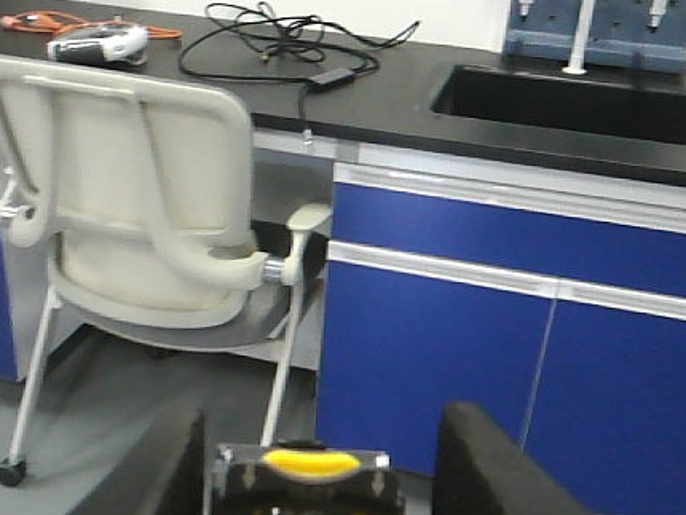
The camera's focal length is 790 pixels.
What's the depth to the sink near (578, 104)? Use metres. 1.69
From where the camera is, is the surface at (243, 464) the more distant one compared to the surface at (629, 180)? No.
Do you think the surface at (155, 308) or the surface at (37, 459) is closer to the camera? surface at (155, 308)
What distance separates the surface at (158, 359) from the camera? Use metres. 1.96
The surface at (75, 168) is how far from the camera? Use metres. 1.19
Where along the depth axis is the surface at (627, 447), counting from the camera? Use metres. 1.43
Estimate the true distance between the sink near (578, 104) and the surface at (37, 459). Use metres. 1.35
